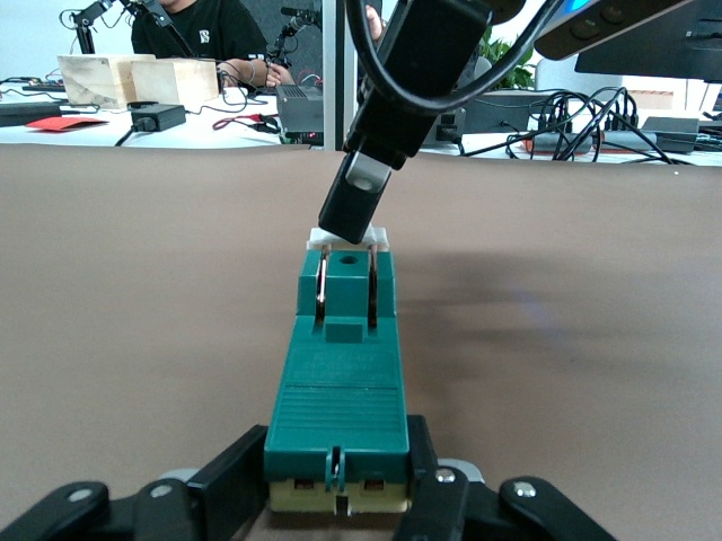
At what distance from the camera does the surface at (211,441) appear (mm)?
161 millimeters

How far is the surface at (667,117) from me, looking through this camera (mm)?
755 millimeters

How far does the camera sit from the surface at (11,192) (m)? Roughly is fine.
0.40 meters

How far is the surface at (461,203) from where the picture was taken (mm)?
410 millimeters

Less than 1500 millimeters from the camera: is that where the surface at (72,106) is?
yes

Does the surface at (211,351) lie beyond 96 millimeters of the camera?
yes

